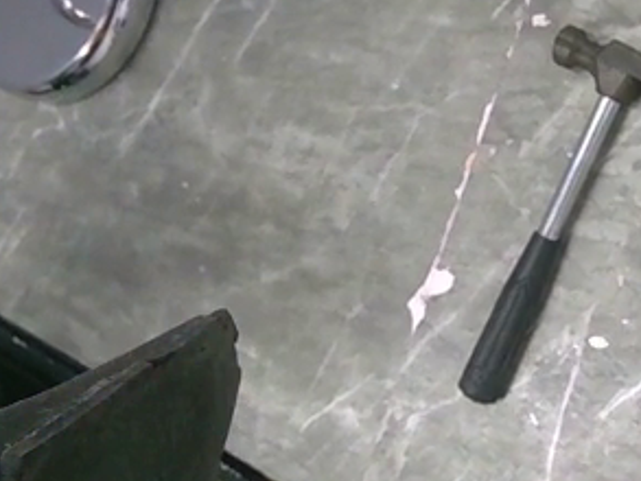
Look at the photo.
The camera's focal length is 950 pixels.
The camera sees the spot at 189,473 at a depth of 5in.
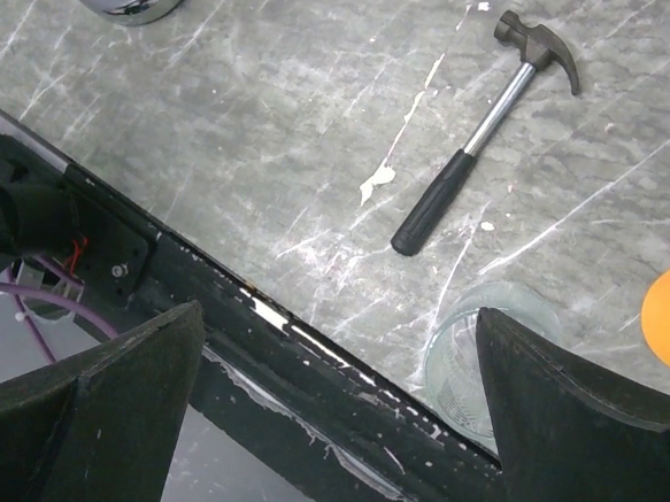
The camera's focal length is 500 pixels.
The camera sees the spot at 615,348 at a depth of 12in.
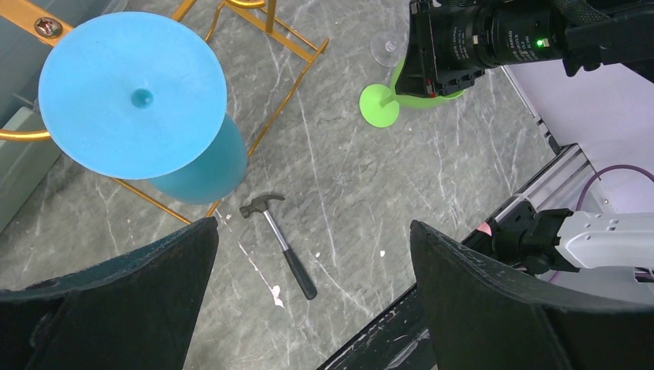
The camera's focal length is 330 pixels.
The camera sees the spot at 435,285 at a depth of 4in.
